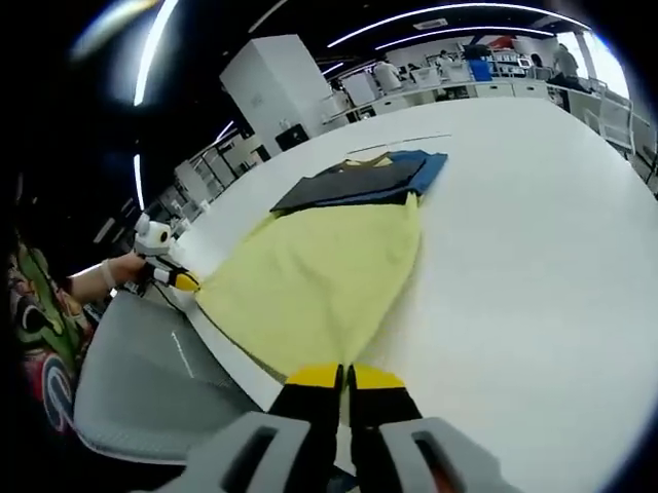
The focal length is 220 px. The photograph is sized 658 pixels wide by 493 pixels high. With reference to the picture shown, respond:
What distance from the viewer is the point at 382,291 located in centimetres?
17.0

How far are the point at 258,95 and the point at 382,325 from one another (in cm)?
334.6

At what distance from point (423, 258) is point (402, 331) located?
0.241ft

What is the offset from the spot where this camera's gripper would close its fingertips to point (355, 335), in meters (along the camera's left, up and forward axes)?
(0.002, 0.002, 0.023)

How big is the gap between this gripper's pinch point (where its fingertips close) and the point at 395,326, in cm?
4.0

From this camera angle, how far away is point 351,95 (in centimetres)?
193.6

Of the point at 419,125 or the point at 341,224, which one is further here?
the point at 419,125

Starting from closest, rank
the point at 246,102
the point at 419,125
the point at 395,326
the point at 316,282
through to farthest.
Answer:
the point at 395,326 → the point at 316,282 → the point at 419,125 → the point at 246,102

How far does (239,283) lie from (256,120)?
3344mm

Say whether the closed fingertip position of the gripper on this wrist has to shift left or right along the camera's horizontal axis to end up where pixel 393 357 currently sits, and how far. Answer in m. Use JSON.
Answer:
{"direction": "right", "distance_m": 0.025}

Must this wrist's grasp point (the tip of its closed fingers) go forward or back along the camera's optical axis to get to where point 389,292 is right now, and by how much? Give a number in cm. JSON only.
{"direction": "forward", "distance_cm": 4.0}

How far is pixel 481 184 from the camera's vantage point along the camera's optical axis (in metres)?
0.223

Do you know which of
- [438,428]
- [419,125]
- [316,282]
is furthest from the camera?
[419,125]

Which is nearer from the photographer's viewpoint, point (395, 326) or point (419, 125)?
point (395, 326)

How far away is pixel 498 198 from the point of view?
0.194 metres

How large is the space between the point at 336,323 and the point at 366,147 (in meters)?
0.521

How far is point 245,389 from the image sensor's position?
0.167 meters

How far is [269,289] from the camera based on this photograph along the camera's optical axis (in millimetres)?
247

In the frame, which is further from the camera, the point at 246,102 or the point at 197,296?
the point at 246,102

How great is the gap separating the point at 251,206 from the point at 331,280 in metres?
0.544

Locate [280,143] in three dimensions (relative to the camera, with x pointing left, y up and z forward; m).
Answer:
(0.847, 1.621, 2.568)

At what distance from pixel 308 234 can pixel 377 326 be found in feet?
0.598

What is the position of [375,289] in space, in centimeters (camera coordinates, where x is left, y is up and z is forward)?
(-2.8, -2.3, 17.6)

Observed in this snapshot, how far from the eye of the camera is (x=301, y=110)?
7.528 feet

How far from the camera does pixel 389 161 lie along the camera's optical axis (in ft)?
1.207

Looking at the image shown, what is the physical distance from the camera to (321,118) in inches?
99.75

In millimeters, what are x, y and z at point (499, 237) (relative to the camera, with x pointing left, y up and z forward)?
(-145, 22, 162)
